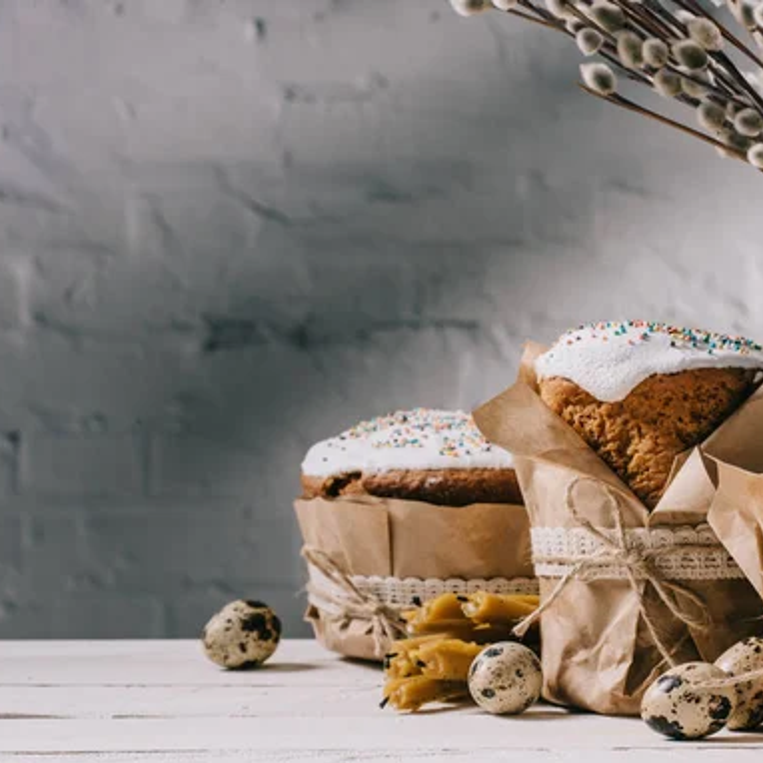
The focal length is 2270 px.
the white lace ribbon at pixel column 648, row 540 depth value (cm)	87
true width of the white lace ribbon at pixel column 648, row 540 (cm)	2
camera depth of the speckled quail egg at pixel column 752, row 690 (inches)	33
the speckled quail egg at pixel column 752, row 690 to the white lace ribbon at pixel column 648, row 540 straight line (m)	0.07
